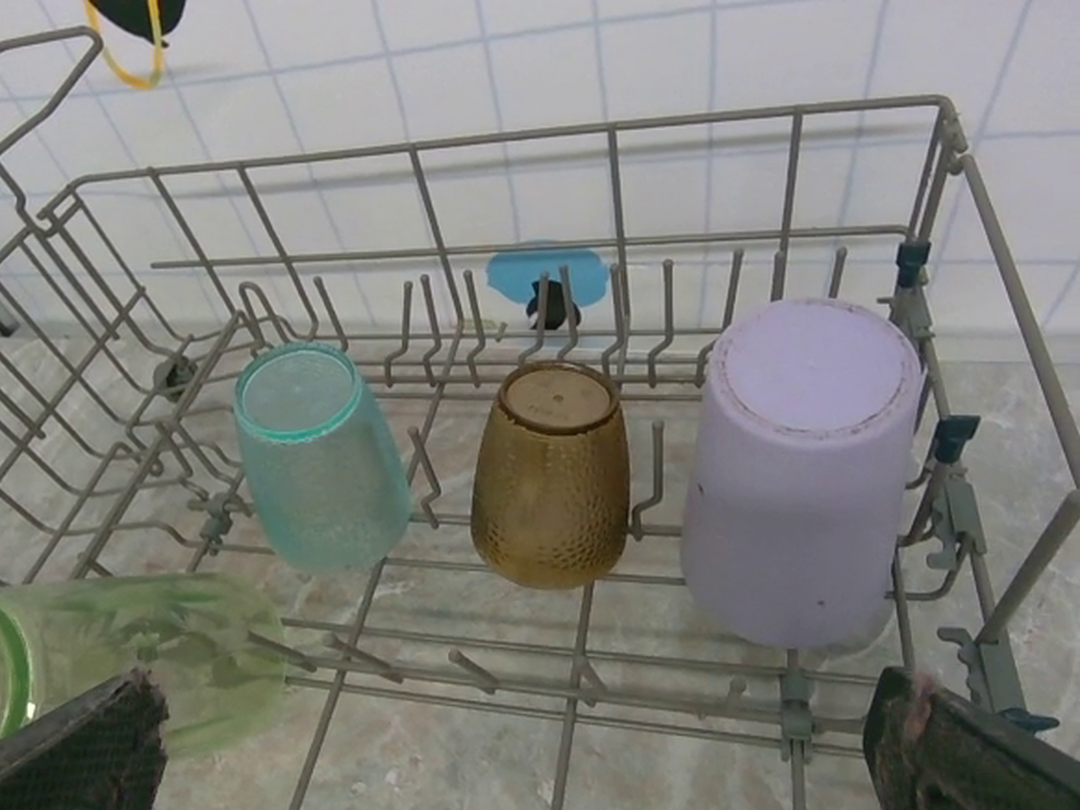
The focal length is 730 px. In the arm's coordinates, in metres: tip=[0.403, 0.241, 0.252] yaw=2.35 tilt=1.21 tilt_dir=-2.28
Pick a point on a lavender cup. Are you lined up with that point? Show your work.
Lavender cup: pixel (804, 473)
Going straight down, the gripper lands: below the image
Offset right in the image ~ 0.071 m
Offset up in the image ~ 0.100 m
Image right, in the arm's axes = (cos(yaw), sin(yaw)) = (cos(2.35), sin(2.35)) = (-0.703, 0.711)
Image up, in the arm's axes = (-sin(yaw), cos(yaw)) = (-0.711, -0.703)
Move = offset right * image right + offset up * image up = 0.071 * (-0.703, 0.711) + 0.100 * (-0.711, -0.703) = (-0.121, -0.020) m
New position = tip + move = (0.403, 0.241) + (-0.121, -0.020) = (0.282, 0.221) m
Distance to move = sqrt((-0.121)**2 + (-0.020)**2) = 0.123 m
Lined up (within 0.02 m)? 0.123 >= 0.02, so no
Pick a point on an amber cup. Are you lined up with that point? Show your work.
Amber cup: pixel (547, 473)
Going straight down, the gripper lands: below the image
Offset right in the image ~ -0.011 m
Offset up in the image ~ 0.147 m
Image right, in the arm's axes = (cos(yaw), sin(yaw)) = (cos(2.35), sin(2.35)) = (-0.703, 0.711)
Image up, in the arm's axes = (-sin(yaw), cos(yaw)) = (-0.711, -0.703)
Move = offset right * image right + offset up * image up = -0.011 * (-0.703, 0.711) + 0.147 * (-0.711, -0.703) = (-0.097, -0.111) m
New position = tip + move = (0.403, 0.241) + (-0.097, -0.111) = (0.306, 0.130) m
Distance to move = sqrt((-0.097)**2 + (-0.111)**2) = 0.147 m
Lined up (within 0.02 m)? 0.147 >= 0.02, so no
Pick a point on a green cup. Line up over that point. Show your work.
Green cup: pixel (75, 657)
Going straight down, the gripper lands: below the image
Offset right in the image ~ -0.162 m
Offset up in the image ~ 0.068 m
Image right, in the arm's axes = (cos(yaw), sin(yaw)) = (cos(2.35), sin(2.35)) = (-0.703, 0.711)
Image up, in the arm's axes = (-sin(yaw), cos(yaw)) = (-0.711, -0.703)
Move = offset right * image right + offset up * image up = -0.162 * (-0.703, 0.711) + 0.068 * (-0.711, -0.703) = (0.066, -0.163) m
New position = tip + move = (0.403, 0.241) + (0.066, -0.163) = (0.469, 0.078) m
Distance to move = sqrt(0.066**2 + (-0.163)**2) = 0.176 m
Lined up before moving (within 0.02 m)? 0.176 >= 0.02, so no
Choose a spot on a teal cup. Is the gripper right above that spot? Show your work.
Teal cup: pixel (326, 462)
Going straight down, the gripper lands: below the image
Offset right in the image ~ -0.101 m
Offset up in the image ~ 0.161 m
Image right, in the arm's axes = (cos(yaw), sin(yaw)) = (cos(2.35), sin(2.35)) = (-0.703, 0.711)
Image up, in the arm's axes = (-sin(yaw), cos(yaw)) = (-0.711, -0.703)
Move = offset right * image right + offset up * image up = -0.101 * (-0.703, 0.711) + 0.161 * (-0.711, -0.703) = (-0.043, -0.185) m
New position = tip + move = (0.403, 0.241) + (-0.043, -0.185) = (0.360, 0.056) m
Distance to move = sqrt((-0.043)**2 + (-0.185)**2) = 0.190 m
Lined up (within 0.02 m)? 0.190 >= 0.02, so no
